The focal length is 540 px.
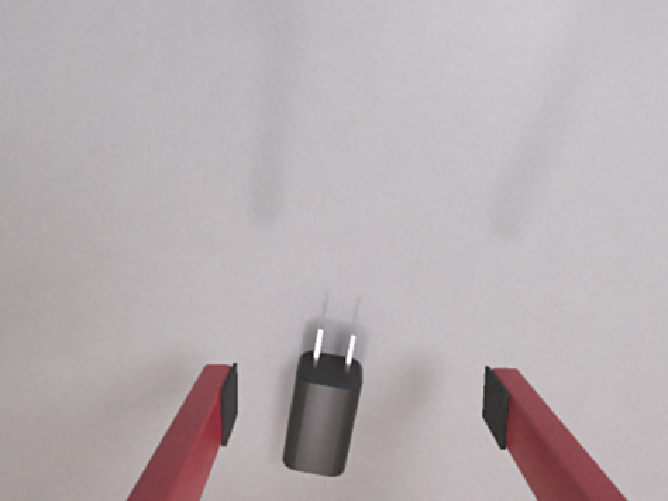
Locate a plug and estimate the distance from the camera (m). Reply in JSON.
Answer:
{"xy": [323, 411], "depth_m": 0.210}

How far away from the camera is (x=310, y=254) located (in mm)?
216

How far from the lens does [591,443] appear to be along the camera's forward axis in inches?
9.28

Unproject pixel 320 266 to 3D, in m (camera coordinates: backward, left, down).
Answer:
(-0.217, 0.005, 0.006)

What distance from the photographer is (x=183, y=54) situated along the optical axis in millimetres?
195

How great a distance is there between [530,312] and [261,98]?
0.443 feet

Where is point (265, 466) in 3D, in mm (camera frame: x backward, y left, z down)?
(-248, 31, 97)

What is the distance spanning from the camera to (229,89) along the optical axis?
198 millimetres

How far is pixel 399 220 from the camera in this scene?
210 mm

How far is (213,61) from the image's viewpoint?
0.639 ft

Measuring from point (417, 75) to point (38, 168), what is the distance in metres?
0.150

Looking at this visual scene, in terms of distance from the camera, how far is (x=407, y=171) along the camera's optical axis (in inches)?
8.02

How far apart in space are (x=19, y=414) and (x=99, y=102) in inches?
5.79

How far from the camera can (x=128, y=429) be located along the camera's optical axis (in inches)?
9.68
